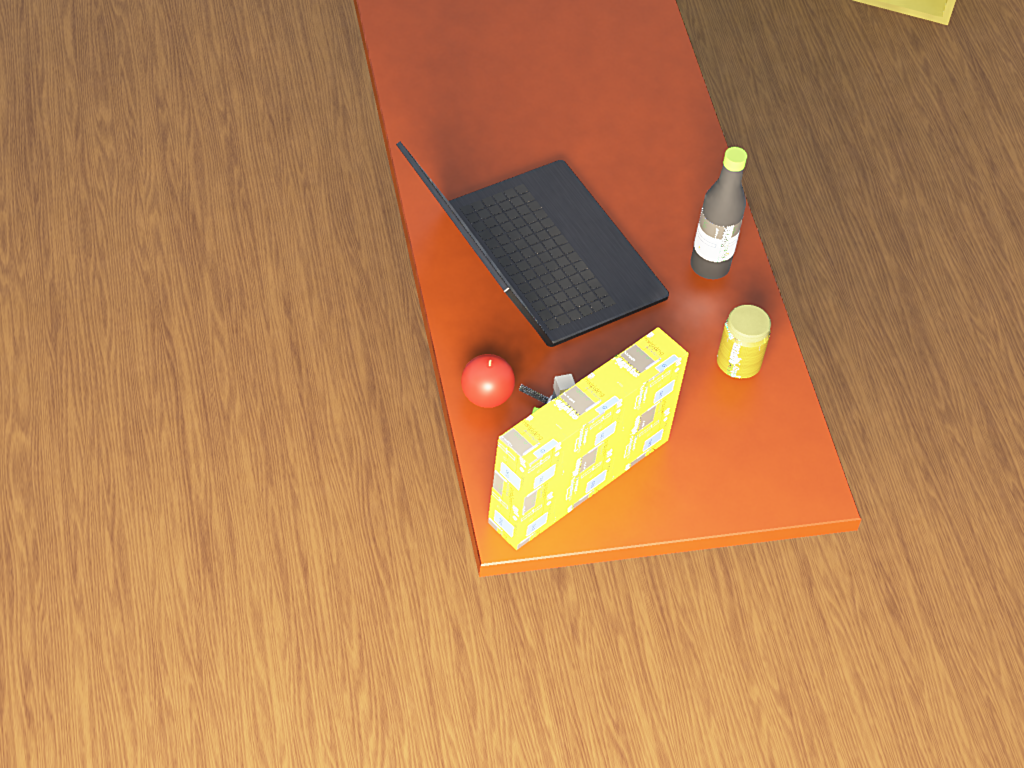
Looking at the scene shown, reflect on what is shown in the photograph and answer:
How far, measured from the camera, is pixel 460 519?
11.853ft

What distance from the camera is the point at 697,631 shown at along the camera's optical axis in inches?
138.19

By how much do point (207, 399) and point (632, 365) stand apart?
1289 mm

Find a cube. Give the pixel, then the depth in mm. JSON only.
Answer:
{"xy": [563, 383], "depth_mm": 2736}

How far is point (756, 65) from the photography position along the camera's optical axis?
14.418ft

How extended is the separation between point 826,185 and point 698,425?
1470 millimetres

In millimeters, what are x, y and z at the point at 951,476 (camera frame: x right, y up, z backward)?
(807, -170, -3758)

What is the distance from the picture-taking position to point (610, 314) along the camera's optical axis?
2945 mm

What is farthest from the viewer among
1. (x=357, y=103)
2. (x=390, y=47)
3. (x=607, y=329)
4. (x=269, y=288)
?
(x=357, y=103)

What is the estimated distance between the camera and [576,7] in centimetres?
336.1

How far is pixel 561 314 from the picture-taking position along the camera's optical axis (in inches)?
115.67

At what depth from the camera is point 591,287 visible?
2973 mm

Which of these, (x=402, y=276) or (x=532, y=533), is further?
(x=402, y=276)

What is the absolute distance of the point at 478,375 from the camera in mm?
2792

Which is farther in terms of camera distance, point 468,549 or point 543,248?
point 468,549

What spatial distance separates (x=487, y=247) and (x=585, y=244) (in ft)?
0.48

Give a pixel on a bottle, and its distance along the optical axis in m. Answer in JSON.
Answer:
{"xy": [720, 219], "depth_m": 2.917}

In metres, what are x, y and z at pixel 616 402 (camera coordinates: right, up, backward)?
(0.134, -0.024, -2.617)

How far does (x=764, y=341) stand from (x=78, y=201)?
1687 mm
